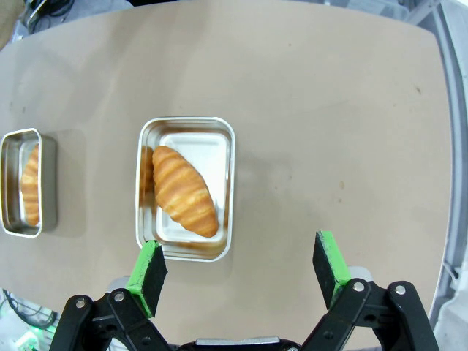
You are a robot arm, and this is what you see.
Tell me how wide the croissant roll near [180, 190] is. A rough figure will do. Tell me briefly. Around 7 cm across.
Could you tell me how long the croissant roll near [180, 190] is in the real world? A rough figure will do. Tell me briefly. Maybe 13 cm.
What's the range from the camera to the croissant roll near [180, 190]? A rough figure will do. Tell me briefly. About 35 cm from the camera.
